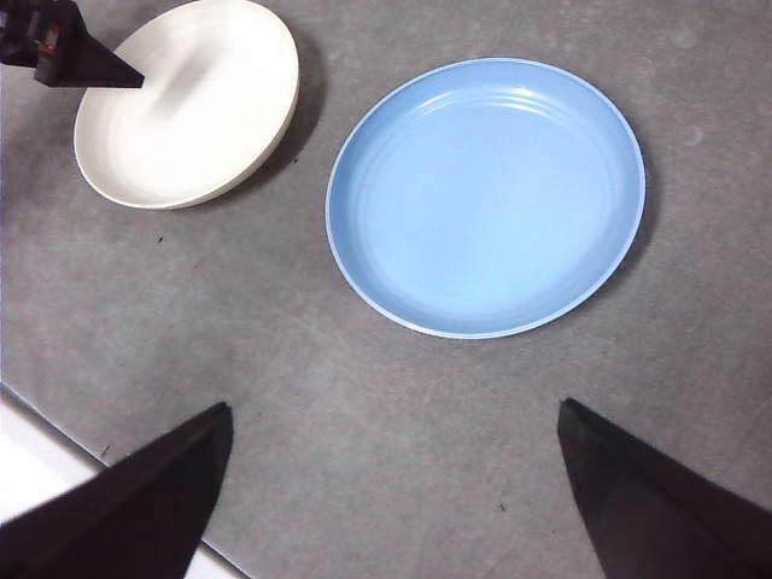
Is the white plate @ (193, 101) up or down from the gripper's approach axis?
Up
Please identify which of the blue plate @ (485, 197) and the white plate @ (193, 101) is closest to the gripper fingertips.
The blue plate
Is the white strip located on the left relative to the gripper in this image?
Yes
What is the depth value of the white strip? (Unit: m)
0.38 m
